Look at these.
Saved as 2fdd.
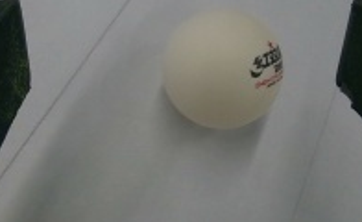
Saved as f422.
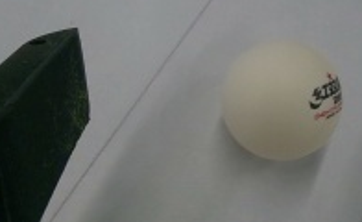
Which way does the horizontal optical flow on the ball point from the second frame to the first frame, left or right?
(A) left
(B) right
(A) left
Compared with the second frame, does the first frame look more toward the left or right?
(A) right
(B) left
(A) right
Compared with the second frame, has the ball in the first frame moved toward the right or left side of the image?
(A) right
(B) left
(B) left
